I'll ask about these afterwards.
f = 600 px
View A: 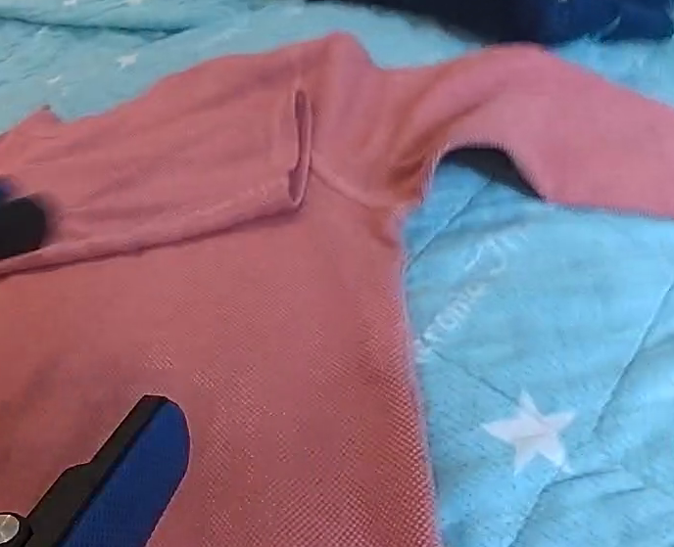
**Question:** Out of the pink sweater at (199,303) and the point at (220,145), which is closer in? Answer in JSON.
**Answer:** {"value": "pink sweater at (199,303)"}

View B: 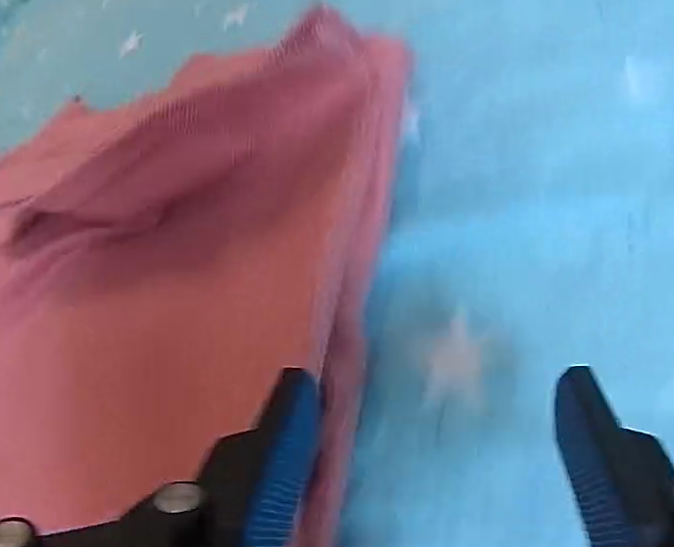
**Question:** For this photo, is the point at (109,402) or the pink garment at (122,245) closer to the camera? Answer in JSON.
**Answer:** {"value": "point at (109,402)"}

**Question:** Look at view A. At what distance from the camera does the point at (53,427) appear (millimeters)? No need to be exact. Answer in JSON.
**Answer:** {"value_mm": 206}

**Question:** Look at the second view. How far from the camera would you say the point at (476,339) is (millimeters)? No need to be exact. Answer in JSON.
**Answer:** {"value_mm": 190}

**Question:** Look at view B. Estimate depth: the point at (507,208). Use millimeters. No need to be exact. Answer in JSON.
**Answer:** {"value_mm": 212}

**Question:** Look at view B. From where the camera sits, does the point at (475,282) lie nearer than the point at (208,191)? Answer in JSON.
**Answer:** {"value": true}

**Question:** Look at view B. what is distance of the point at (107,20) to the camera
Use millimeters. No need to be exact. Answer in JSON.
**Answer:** {"value_mm": 510}

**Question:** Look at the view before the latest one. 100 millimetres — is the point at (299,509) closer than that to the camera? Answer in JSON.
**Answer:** {"value": false}

